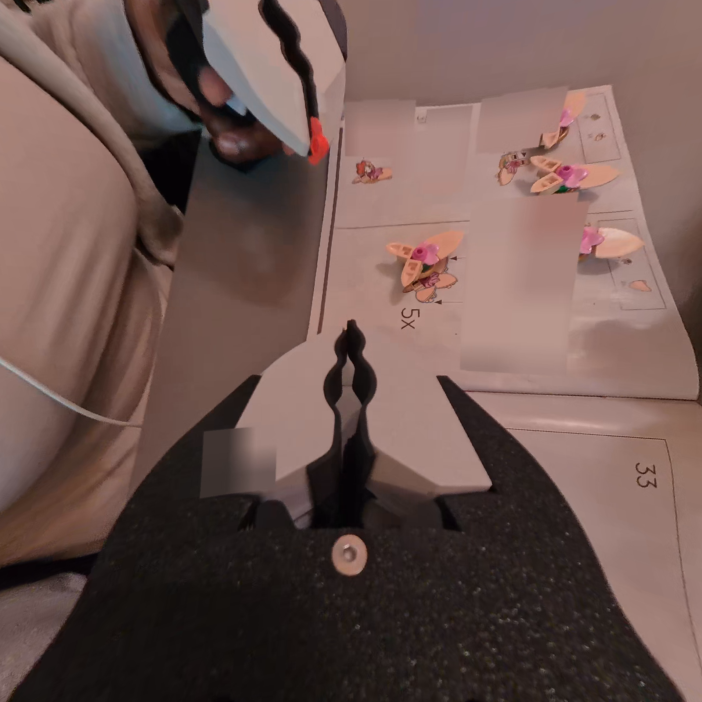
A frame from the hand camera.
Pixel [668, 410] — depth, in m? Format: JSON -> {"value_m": 0.126}
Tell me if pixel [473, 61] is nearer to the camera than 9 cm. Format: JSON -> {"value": false}
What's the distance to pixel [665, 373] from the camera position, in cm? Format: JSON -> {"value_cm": 13.1}
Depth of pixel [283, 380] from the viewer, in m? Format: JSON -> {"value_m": 0.092}
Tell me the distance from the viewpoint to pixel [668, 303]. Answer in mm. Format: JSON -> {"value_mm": 139}
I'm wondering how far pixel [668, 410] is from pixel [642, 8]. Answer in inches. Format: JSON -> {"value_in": 11.0}
